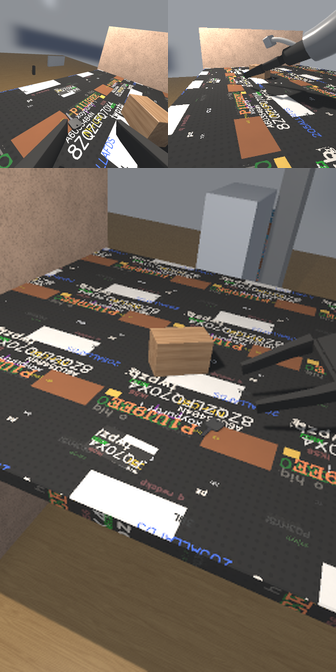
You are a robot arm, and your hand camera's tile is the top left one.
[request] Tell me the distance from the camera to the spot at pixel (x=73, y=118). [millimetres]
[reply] 204 millimetres.
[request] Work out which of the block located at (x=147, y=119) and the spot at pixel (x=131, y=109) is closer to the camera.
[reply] The block located at (x=147, y=119).
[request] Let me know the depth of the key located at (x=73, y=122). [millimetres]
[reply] 193 millimetres.
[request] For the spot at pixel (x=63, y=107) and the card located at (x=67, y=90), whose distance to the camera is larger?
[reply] The card located at (x=67, y=90).
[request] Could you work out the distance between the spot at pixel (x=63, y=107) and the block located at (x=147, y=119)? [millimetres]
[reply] 185 millimetres.
